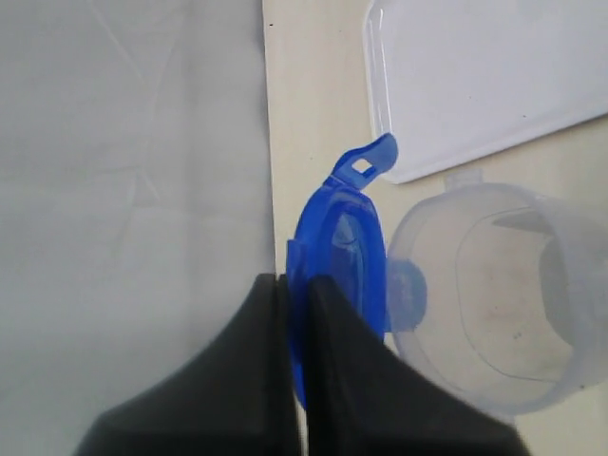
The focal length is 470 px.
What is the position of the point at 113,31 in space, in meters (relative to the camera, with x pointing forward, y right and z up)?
(0.557, -0.223, 0.206)

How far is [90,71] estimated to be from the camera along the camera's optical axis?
0.532 meters

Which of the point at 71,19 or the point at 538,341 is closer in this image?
the point at 538,341

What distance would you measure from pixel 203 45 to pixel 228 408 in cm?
62.2

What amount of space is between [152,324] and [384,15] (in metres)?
0.399

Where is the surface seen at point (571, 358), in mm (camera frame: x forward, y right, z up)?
(294, 168, -95)

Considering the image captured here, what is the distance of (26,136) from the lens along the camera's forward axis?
18.99 inches

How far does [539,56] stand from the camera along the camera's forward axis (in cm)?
32.2

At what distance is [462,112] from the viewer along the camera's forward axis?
372mm

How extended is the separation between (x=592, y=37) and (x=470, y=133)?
0.099 m

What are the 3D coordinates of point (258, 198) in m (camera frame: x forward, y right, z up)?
(0.616, -0.057, 0.011)

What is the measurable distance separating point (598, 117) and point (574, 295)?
111 mm

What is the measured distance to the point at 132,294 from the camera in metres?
0.505

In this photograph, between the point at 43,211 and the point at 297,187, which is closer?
the point at 43,211

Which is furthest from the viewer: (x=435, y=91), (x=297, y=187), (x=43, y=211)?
(x=297, y=187)

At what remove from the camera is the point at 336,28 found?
20.62 inches

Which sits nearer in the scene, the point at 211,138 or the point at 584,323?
the point at 584,323

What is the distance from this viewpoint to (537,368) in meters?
0.312

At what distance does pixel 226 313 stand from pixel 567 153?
0.398 meters

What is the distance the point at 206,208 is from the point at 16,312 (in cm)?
22.1

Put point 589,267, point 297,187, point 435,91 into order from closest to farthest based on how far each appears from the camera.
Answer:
point 589,267 < point 435,91 < point 297,187

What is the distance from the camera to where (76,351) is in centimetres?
46.5

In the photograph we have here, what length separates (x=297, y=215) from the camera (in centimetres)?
56.8
